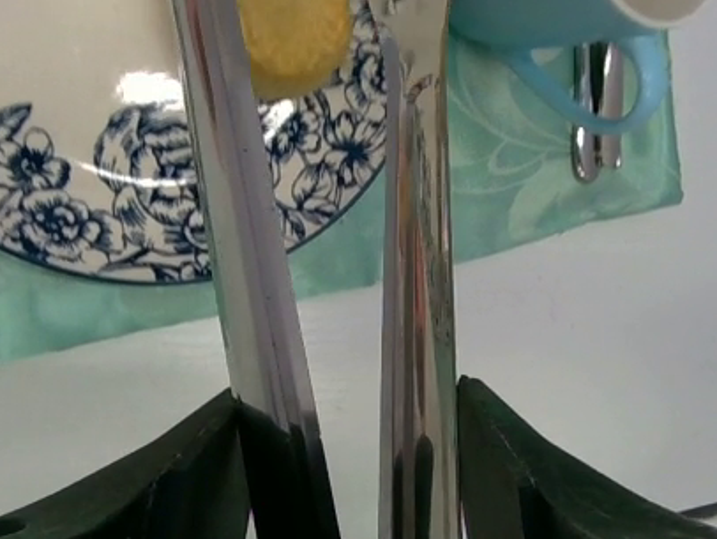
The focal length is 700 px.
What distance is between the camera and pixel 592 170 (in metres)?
0.37

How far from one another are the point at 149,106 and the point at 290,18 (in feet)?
0.20

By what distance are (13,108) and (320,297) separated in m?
0.14

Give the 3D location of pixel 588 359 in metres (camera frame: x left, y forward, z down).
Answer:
(-0.132, 0.392, 0.051)

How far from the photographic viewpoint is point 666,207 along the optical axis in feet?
1.33

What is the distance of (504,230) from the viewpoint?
1.144ft

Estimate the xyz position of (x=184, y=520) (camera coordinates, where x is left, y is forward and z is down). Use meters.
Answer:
(0.023, 0.093, 0.034)

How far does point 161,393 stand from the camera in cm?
28.4

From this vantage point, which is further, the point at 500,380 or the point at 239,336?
the point at 500,380

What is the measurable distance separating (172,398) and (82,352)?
4.0 centimetres

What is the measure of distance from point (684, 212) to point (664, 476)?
0.550 ft

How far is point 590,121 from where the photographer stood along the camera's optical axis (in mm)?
288

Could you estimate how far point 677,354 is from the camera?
0.43m

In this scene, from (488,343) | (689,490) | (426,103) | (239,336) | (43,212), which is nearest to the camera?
(239,336)

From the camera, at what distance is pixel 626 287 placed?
399 millimetres

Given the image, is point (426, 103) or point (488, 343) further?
point (488, 343)

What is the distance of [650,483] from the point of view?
1.405ft
